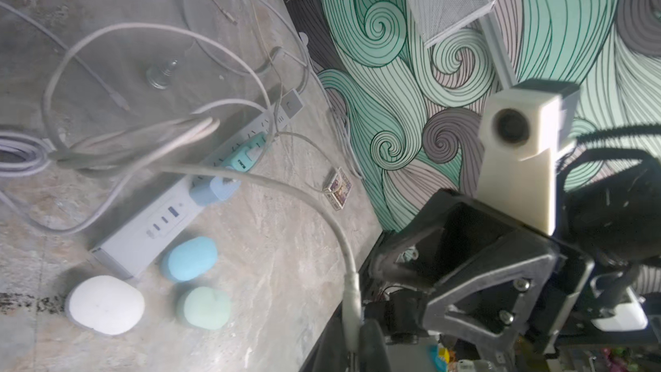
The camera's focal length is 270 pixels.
Prompt: fingertips—the white case @ <105, 303> distance, in mm?
Response: 277

